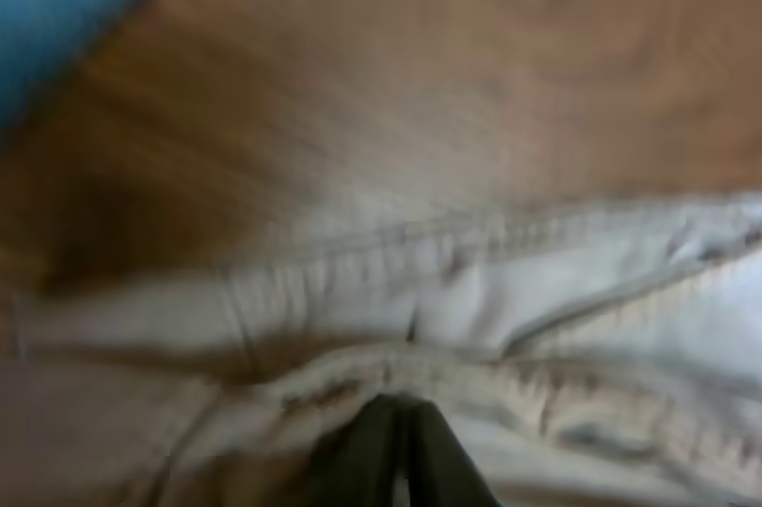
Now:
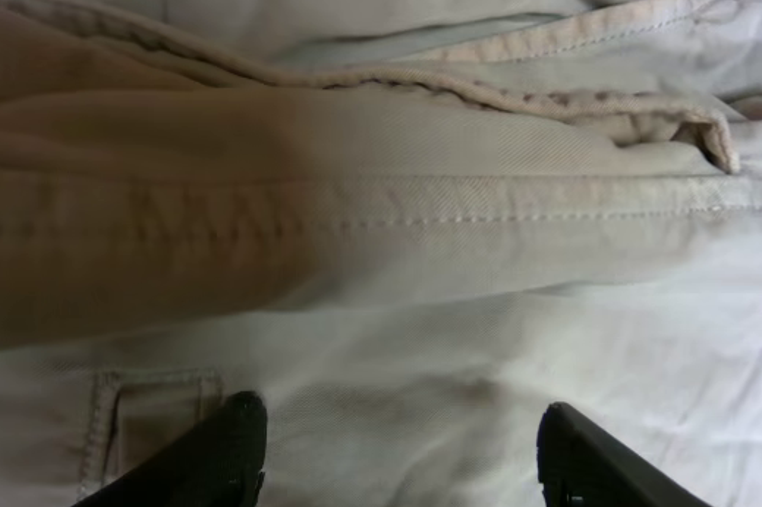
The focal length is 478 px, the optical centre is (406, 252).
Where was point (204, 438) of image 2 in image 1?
on the gripper
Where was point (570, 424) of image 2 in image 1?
on the gripper
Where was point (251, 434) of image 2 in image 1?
on the gripper
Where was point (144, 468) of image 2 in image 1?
on the gripper
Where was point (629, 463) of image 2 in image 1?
on the gripper
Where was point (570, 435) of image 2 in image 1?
on the gripper
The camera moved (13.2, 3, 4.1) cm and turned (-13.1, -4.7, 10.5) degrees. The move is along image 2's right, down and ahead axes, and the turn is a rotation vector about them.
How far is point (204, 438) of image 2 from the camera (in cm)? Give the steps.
Same point in image 1: it moves with the camera, so can't triangulate
Depth by eye ≈ 7.2 cm
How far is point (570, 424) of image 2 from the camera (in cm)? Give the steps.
Same point in image 1: it moves with the camera, so can't triangulate
Depth by eye ≈ 8.1 cm
